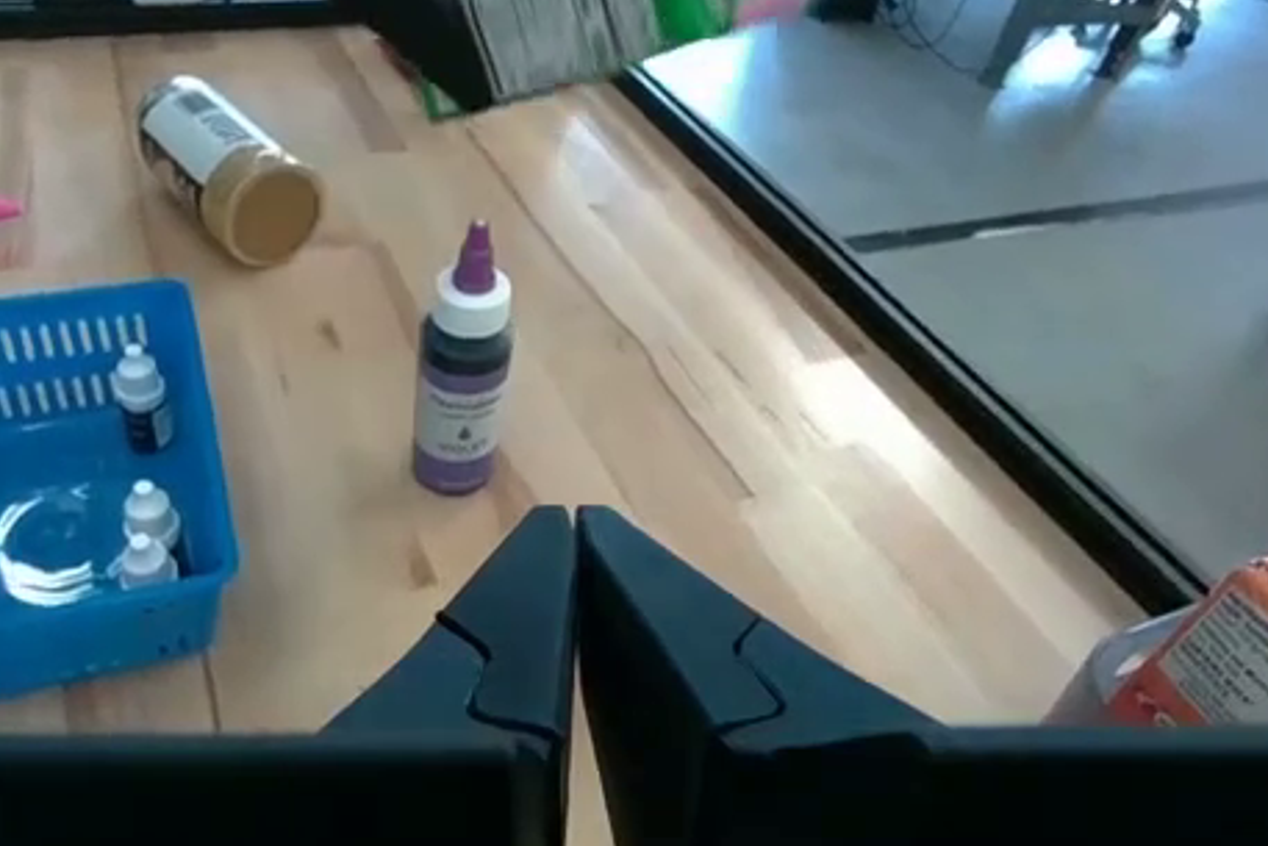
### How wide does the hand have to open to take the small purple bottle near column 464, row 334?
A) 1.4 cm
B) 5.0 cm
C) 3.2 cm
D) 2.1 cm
C) 3.2 cm

